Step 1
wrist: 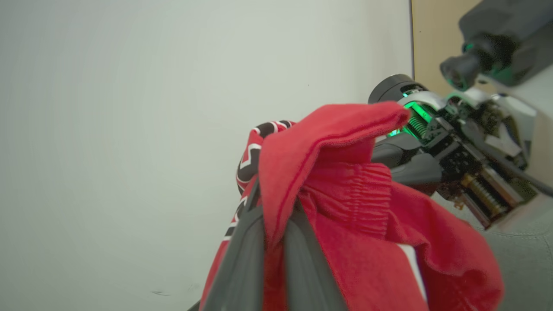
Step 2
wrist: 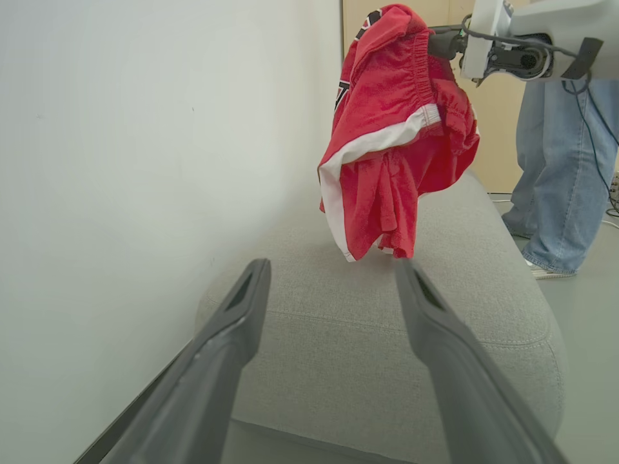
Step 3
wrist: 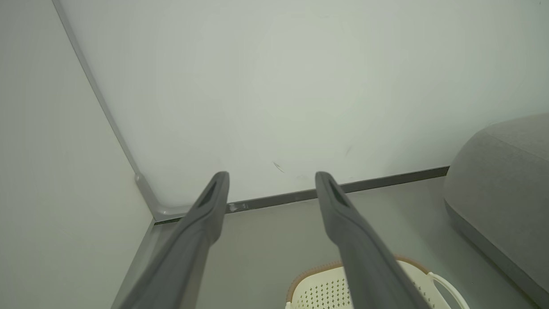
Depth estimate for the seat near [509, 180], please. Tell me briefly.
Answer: About 46.1 centimetres.
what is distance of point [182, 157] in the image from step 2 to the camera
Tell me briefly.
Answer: Around 81.4 centimetres.
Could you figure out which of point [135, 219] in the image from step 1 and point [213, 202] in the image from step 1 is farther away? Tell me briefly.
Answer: Point [213, 202] in the image from step 1 is the farther one.
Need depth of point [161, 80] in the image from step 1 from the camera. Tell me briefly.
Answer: The camera is 61.8 centimetres from point [161, 80] in the image from step 1.
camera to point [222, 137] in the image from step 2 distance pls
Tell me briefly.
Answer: Estimated at 94.4 centimetres.
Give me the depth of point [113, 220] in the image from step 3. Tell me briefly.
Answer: 64.2 centimetres.
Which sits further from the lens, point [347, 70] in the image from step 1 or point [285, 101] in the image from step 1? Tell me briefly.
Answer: I think point [347, 70] in the image from step 1.
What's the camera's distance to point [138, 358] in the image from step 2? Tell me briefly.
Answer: The depth is 73.1 centimetres.
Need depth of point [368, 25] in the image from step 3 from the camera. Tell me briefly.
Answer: Approximately 66.2 centimetres.
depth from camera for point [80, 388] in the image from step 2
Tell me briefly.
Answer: Maybe 61.2 centimetres.
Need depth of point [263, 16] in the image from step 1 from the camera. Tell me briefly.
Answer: Point [263, 16] in the image from step 1 sits about 79.7 centimetres away.
